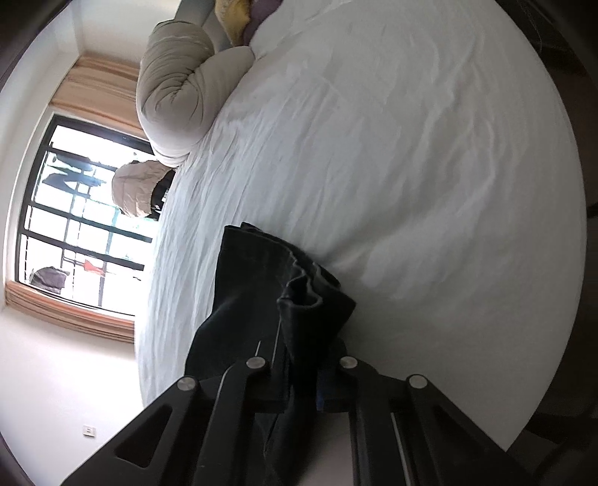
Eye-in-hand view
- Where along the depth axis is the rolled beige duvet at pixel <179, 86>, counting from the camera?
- 569 mm.
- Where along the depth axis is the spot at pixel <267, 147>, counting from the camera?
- 264 mm.
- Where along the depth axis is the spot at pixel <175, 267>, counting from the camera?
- 481 mm.
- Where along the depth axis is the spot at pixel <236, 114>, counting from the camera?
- 477 mm.
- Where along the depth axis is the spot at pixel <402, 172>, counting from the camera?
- 117 mm.
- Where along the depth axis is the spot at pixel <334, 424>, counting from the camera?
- 106 mm.
